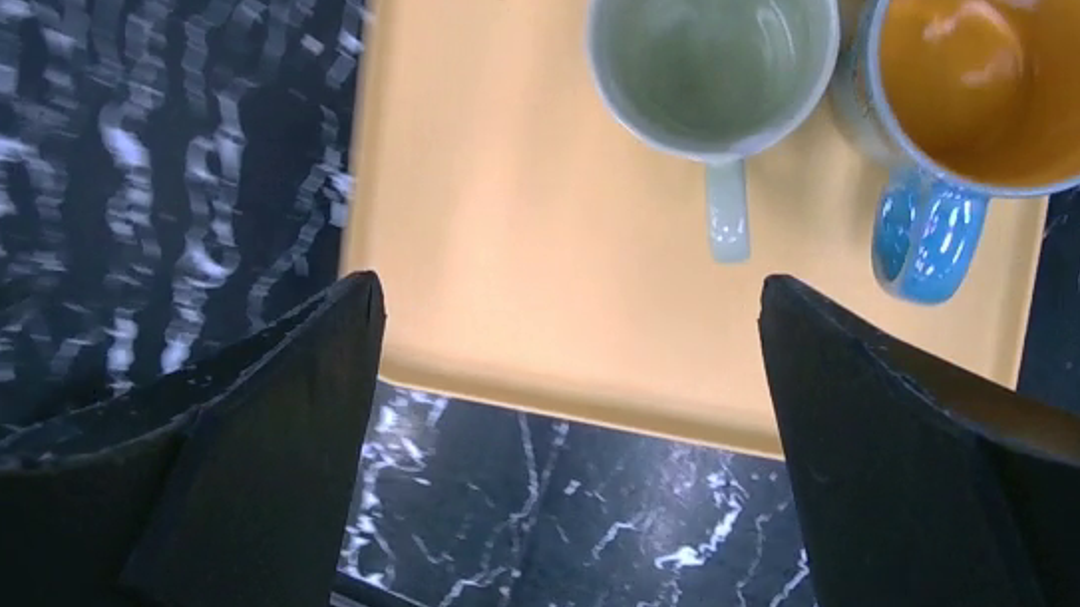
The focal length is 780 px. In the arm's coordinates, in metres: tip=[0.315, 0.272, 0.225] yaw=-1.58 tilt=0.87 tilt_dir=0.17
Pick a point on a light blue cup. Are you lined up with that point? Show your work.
Light blue cup: at (931, 213)
Spot straight below the gripper: (668, 224)
Gap right in the image ≈ 0.091 m
Gap up in the image ≈ 0.009 m
Image right, in the arm's axes = (cos(yaw), sin(yaw)) = (cos(-1.58), sin(-1.58)) = (-0.009, -1.000)
Image up, in the arm's axes = (-sin(yaw), cos(yaw)) = (1.000, -0.009)
Move = gap right × image right + gap up × image up = 0.091 × (-0.009, -1.000) + 0.009 × (1.000, -0.009) = (0.008, -0.091) m
Target = tip + move = (0.315, 0.272) + (0.008, -0.091) = (0.323, 0.181) m
Length of the move = √(0.008² + (-0.091)²) = 0.091 m
Lined up (within 0.02 m)? 0.091 ≥ 0.02, so no
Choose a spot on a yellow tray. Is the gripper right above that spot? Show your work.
Yellow tray: at (534, 241)
Spot straight below the gripper: (668, 224)
Gap right in the image ≈ -0.063 m
Gap up in the image ≈ -0.010 m
Image right, in the arm's axes = (cos(yaw), sin(yaw)) = (cos(-1.58), sin(-1.58)) = (-0.009, -1.000)
Image up, in the arm's axes = (-sin(yaw), cos(yaw)) = (1.000, -0.009)
Move = gap right × image right + gap up × image up = -0.063 × (-0.009, -1.000) + (-0.010) × (1.000, -0.009) = (-0.009, 0.063) m
Target = tip + move = (0.315, 0.272) + (-0.009, 0.063) = (0.306, 0.335) m
Length of the move = √((-0.009)² + 0.063²) = 0.064 m
Lined up (within 0.02 m)? 0.064 ≥ 0.02, so no
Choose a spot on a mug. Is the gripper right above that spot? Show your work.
Mug: at (715, 22)
Spot straight below the gripper: (668, 224)
Gap right in the image ≈ 0.022 m
Gap up in the image ≈ 0.089 m
Image right, in the arm's axes = (cos(yaw), sin(yaw)) = (cos(-1.58), sin(-1.58)) = (-0.009, -1.000)
Image up, in the arm's axes = (-sin(yaw), cos(yaw)) = (1.000, -0.009)
Move = gap right × image right + gap up × image up = 0.022 × (-0.009, -1.000) + 0.089 × (1.000, -0.009) = (0.089, -0.023) m
Target = tip + move = (0.315, 0.272) + (0.089, -0.023) = (0.404, 0.249) m
Length of the move = √(0.089² + (-0.023)²) = 0.092 m
Lined up (within 0.02 m)? 0.092 ≥ 0.02, so no
